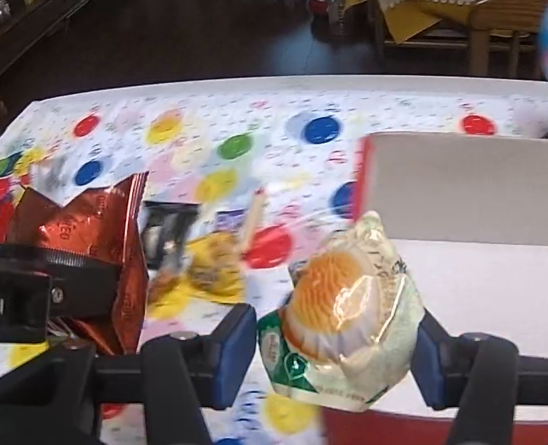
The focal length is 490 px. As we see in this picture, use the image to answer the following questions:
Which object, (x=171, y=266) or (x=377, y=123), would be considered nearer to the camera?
(x=171, y=266)

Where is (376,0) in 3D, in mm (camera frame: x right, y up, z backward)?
(405, 913, -1861)

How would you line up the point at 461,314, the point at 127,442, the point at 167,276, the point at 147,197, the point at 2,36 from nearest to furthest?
the point at 127,442 < the point at 461,314 < the point at 167,276 < the point at 147,197 < the point at 2,36

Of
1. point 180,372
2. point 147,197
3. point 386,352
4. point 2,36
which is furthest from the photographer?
point 2,36

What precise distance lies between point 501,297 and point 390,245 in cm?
26.5

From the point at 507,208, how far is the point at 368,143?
0.422 ft

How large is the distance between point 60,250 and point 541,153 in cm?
32.5

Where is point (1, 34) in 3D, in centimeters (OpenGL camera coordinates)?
(-155.4, 101.2, -232.2)

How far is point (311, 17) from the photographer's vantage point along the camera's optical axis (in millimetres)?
2579

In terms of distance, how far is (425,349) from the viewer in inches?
4.44

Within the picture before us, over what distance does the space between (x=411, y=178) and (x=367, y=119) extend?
0.20 meters

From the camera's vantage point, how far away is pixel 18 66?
2.70 metres

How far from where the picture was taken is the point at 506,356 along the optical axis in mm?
85

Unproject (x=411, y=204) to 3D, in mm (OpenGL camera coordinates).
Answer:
(111, 14, -390)

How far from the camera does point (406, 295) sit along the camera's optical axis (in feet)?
0.43

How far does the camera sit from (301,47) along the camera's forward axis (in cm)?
233.7

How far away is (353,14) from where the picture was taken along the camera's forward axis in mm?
2293

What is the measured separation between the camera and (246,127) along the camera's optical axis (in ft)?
1.89

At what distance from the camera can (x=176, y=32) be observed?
2.69 metres

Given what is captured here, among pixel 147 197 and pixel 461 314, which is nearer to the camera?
pixel 461 314

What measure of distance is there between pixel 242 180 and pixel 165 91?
24.5 cm

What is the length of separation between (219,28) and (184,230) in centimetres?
245.0

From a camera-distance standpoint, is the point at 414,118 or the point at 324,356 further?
the point at 414,118
